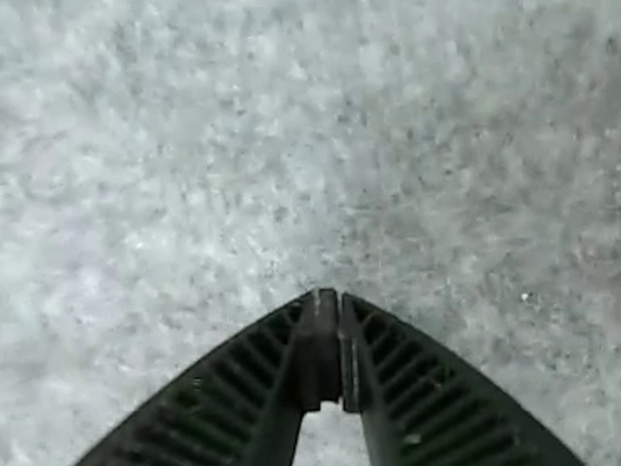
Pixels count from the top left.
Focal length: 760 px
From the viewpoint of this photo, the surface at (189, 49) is 13 cm away.
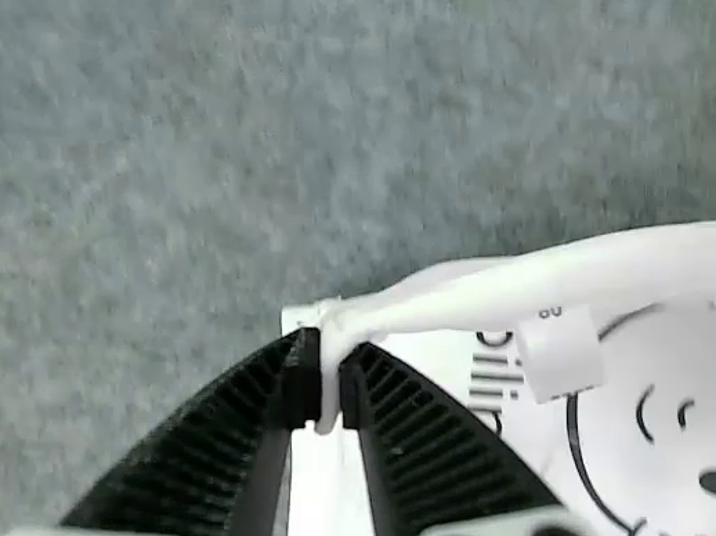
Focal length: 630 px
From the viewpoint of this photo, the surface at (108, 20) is 24 cm away.
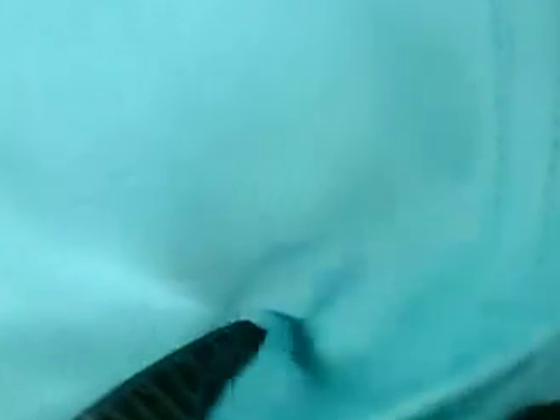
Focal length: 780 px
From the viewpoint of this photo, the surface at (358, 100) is 11 cm away.
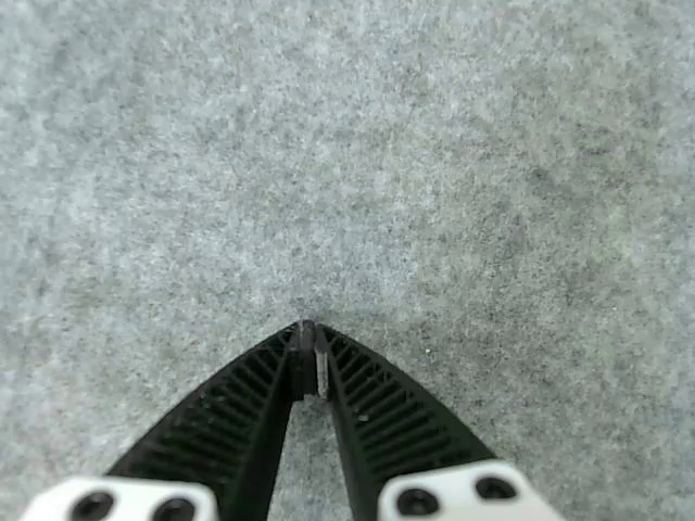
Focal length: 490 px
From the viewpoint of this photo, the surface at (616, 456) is 14 cm away.
